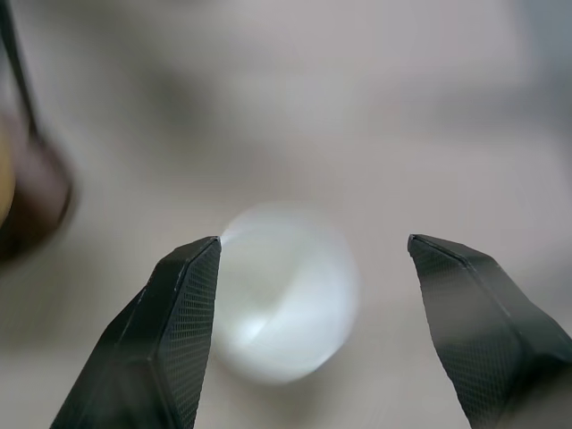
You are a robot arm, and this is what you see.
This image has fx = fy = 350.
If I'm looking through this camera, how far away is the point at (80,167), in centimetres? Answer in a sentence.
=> The range from the camera to the point at (80,167) is 21.9 cm.
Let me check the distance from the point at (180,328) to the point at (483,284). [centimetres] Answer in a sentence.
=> From the point at (180,328) to the point at (483,284) it is 6.0 cm.
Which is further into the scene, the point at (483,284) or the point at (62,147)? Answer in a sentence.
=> Between the point at (483,284) and the point at (62,147), the one lying at greater depth is the point at (62,147).
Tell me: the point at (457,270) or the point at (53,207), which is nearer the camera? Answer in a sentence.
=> The point at (457,270) and the point at (53,207) differ in depth, and the closer of them is the point at (457,270).
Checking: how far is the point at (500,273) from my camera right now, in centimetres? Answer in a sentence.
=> The distance between the lens and the point at (500,273) is 7.2 cm.
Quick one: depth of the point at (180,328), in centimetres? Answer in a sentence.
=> The distance between the camera and the point at (180,328) comes out to 6.7 cm.
